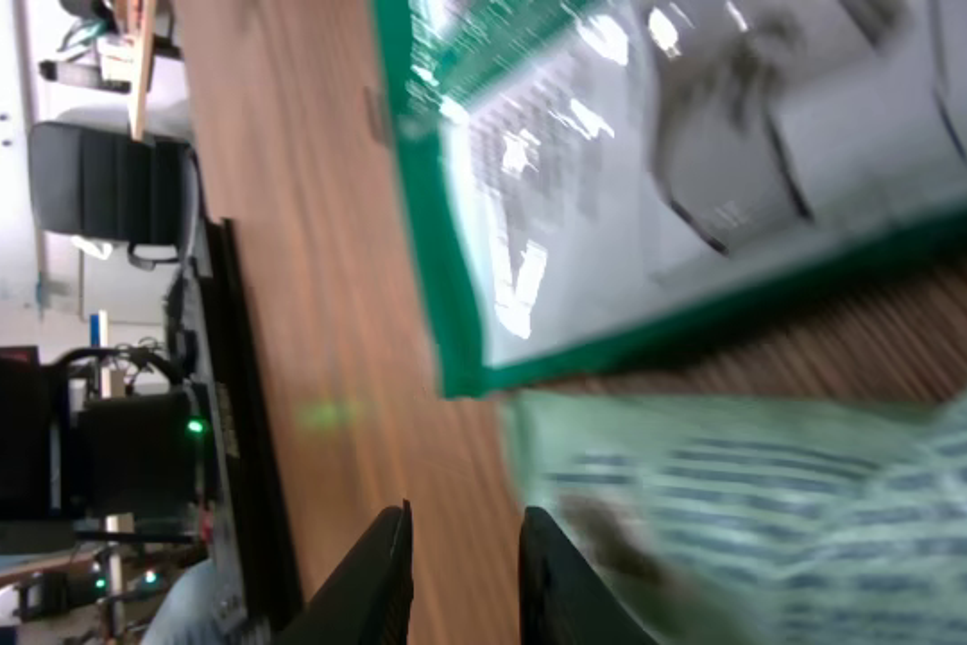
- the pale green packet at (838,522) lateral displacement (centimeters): 4.7 right
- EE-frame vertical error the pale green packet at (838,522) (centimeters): 1.8 up
